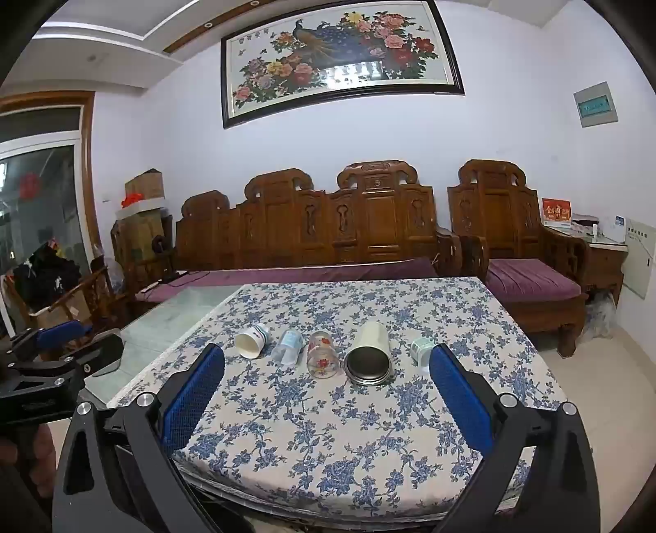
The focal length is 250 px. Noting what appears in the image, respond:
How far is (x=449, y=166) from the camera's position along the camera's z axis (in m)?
1.398

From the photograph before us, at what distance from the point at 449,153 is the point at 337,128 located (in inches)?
30.33

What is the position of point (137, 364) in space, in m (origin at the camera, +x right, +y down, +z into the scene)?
(-0.551, 0.257, 0.552)

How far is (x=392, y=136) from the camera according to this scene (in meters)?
1.438

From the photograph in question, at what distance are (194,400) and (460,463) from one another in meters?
0.366

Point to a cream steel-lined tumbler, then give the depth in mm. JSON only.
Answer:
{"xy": [369, 355], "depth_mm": 441}

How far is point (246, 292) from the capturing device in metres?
1.009

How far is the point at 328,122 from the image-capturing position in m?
1.502

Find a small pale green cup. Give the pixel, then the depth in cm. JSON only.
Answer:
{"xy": [421, 349], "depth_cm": 44.2}

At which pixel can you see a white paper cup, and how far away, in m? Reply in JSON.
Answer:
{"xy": [251, 341], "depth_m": 0.564}

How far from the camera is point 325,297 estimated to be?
878mm

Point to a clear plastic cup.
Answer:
(288, 347)

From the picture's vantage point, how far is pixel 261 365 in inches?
21.53

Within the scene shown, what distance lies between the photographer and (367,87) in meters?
1.347

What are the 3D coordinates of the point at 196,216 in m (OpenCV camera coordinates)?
(-1.120, -0.515, 1.928)

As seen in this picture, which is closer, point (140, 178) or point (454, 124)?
point (454, 124)

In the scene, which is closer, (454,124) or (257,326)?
(257,326)

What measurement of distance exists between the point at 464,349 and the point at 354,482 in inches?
14.97

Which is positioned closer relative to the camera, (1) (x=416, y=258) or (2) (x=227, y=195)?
(1) (x=416, y=258)

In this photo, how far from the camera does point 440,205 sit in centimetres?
149.3

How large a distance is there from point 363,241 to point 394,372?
120.3 cm
